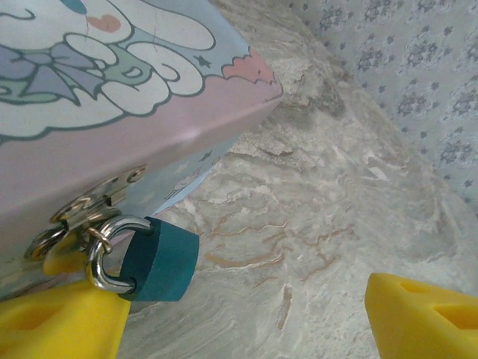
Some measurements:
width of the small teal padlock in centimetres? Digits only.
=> 3.1
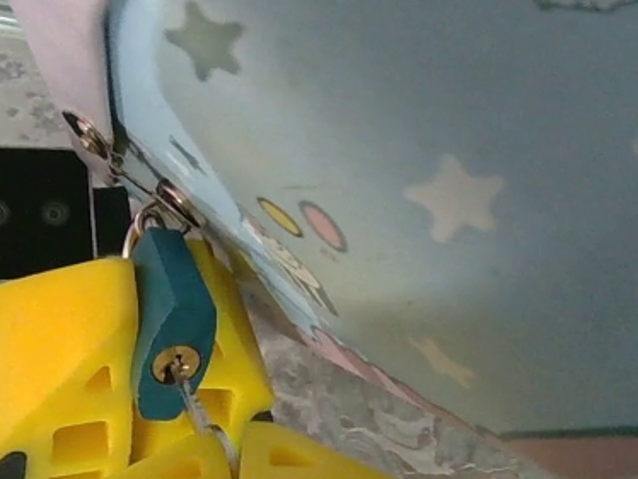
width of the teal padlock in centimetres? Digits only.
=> 1.3
